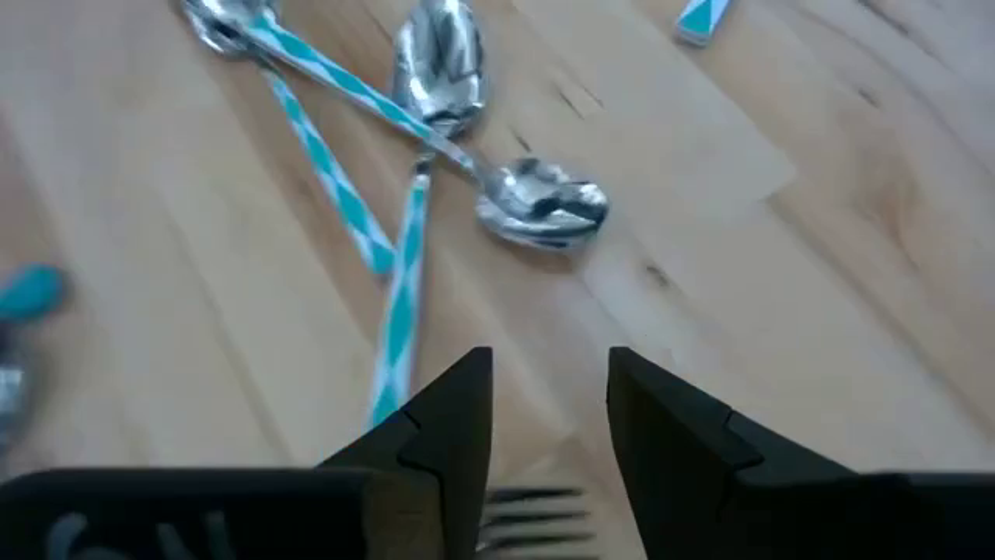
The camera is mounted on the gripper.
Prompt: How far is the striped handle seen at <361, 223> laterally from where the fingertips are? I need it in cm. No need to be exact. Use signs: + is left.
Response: 7

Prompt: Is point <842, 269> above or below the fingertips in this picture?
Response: Above

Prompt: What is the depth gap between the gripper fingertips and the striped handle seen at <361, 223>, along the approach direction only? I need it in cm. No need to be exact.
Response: 9

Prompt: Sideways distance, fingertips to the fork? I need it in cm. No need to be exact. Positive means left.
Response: 1

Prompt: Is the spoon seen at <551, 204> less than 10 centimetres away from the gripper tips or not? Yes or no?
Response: Yes

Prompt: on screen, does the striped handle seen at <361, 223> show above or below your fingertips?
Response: Above

